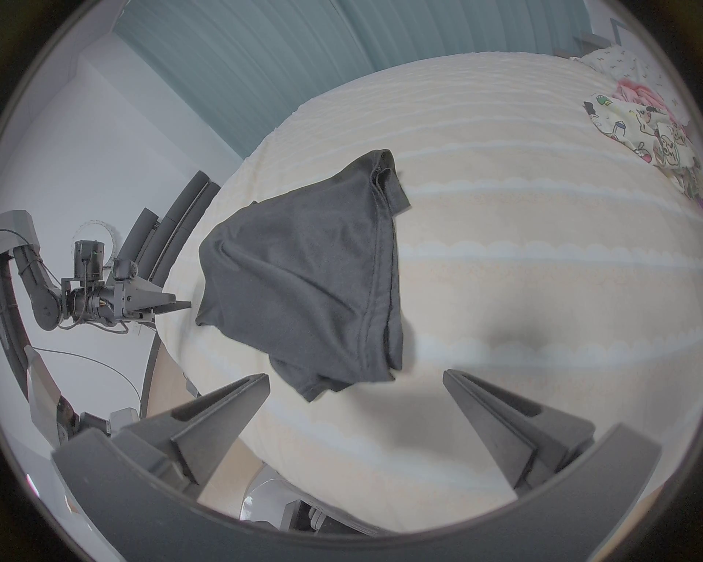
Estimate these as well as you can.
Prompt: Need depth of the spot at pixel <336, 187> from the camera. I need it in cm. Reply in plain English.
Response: The depth of the spot at pixel <336, 187> is 19.7 centimeters.

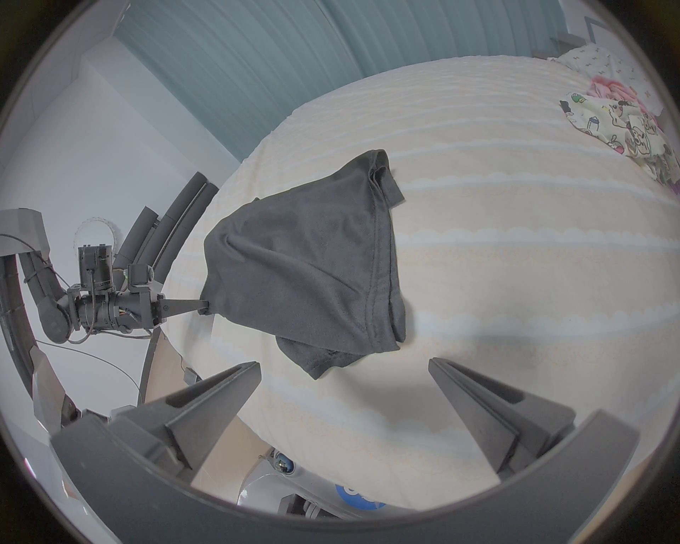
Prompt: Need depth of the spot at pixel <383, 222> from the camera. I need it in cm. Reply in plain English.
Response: The depth of the spot at pixel <383, 222> is 17.5 centimeters.

